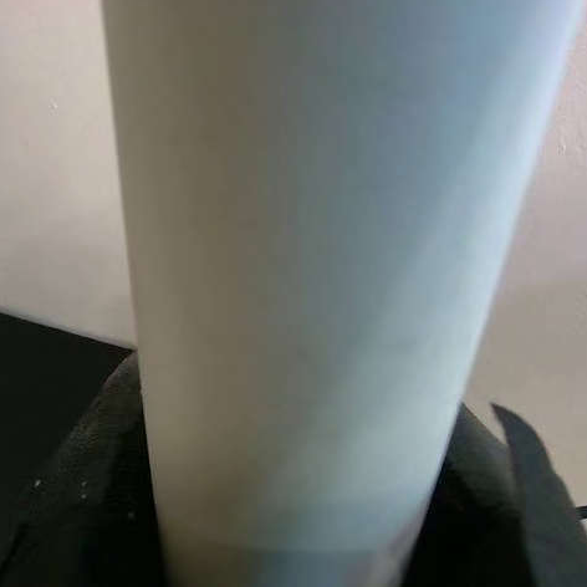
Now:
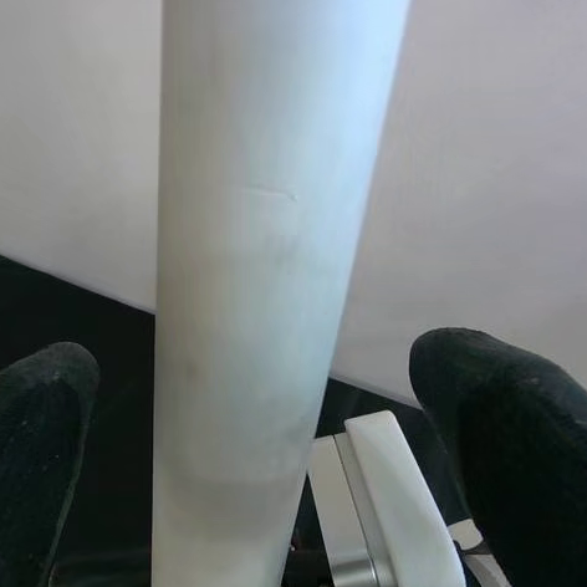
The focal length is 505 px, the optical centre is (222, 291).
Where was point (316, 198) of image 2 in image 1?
moved
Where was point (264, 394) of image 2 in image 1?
moved
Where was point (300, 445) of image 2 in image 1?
moved
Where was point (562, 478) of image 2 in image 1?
on the gripper
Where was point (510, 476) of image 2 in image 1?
on the gripper
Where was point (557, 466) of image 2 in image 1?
on the gripper
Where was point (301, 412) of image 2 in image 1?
moved
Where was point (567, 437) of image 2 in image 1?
on the gripper
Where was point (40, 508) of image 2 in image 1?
on the gripper
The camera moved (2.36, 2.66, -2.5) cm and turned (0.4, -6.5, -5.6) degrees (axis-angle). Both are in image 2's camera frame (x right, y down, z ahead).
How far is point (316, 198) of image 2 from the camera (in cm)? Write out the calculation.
Match in image 1: it moved, so can't triangulate
Depth by eye ≈ 7.1 cm
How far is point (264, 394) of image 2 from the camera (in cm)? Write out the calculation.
Match in image 1: it moved, so can't triangulate
Depth by eye ≈ 8.4 cm
